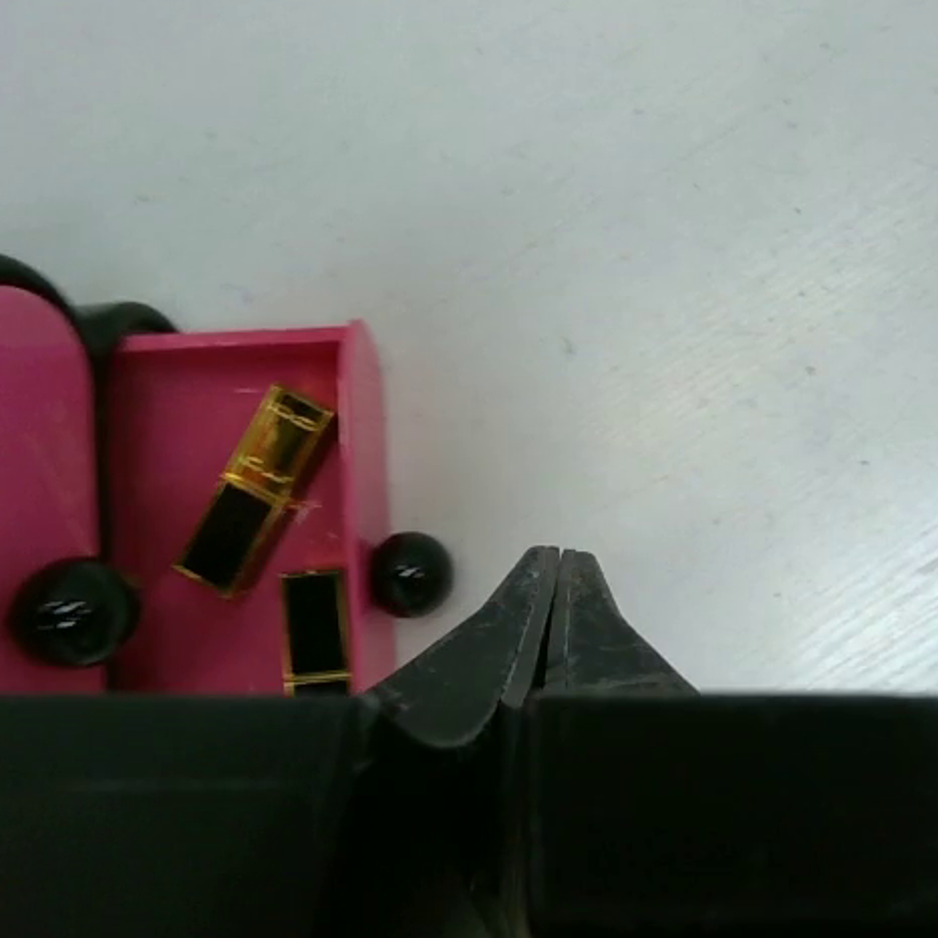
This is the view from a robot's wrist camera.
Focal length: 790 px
the small black knob seen at <413, 574> depth along approach from the jaw tips (inches) = 2.4
end effector lateral offset to the small black knob seen at <413, 574> (inches; use signs: + is right) = -2.1
